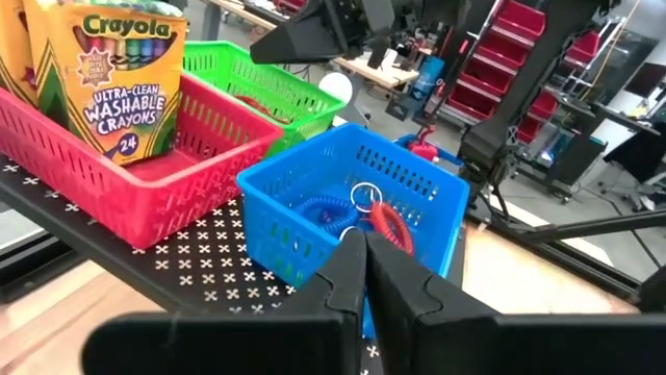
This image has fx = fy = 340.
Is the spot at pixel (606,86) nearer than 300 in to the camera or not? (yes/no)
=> yes
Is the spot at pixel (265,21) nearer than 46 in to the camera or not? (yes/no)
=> no
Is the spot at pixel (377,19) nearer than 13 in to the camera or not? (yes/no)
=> yes
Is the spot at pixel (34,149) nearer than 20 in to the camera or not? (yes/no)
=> yes
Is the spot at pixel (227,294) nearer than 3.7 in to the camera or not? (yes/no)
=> no
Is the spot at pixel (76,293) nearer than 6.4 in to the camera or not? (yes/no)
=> no
